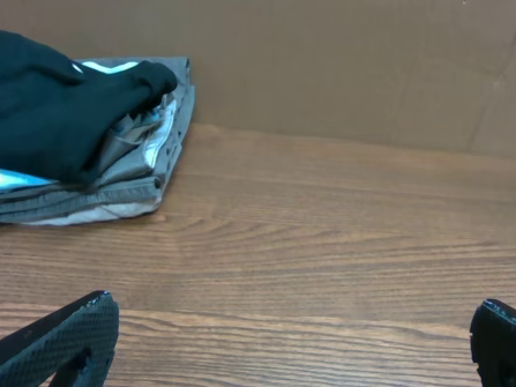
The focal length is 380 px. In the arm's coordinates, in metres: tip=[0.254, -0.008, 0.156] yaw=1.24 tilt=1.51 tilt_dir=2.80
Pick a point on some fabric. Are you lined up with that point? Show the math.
Fabric: at (23, 109)
Spot straight below the gripper: below the image
Gap right in the image ≈ -0.239 m
Gap up in the image ≈ 0.257 m
Image right, in the arm's axes = (cos(yaw), sin(yaw)) = (cos(1.24), sin(1.24)) = (0.325, 0.946)
Image up, in the arm's axes = (-sin(yaw), cos(yaw)) = (-0.946, 0.325)
Move = gap right × image right + gap up × image up = -0.239 × (0.325, 0.946) + 0.257 × (-0.946, 0.325) = (-0.321, -0.143) m
Goal = tip + move = (0.254, -0.008) + (-0.321, -0.143) = (-0.067, -0.151) m
Length of the move = √((-0.321)² + (-0.143)²) = 0.351 m
Lined up (within 0.02 m)? 0.351 ≥ 0.02, so no
